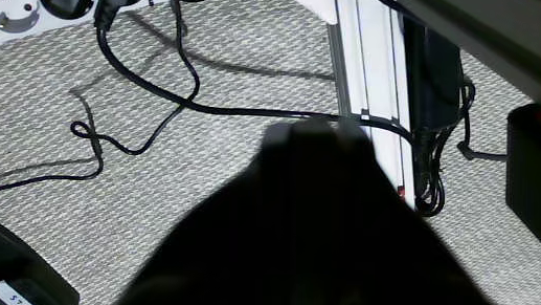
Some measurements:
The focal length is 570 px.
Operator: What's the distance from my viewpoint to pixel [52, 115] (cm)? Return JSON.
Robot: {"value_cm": 54.3}
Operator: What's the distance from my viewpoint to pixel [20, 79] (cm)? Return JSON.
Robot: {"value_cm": 52.3}
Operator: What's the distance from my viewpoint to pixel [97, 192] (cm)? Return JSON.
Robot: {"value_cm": 59.0}
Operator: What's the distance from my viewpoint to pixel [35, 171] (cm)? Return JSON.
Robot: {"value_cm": 57.1}
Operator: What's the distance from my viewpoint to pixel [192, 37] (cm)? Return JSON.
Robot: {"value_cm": 52.6}
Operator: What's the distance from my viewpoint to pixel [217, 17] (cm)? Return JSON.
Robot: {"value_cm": 52.0}
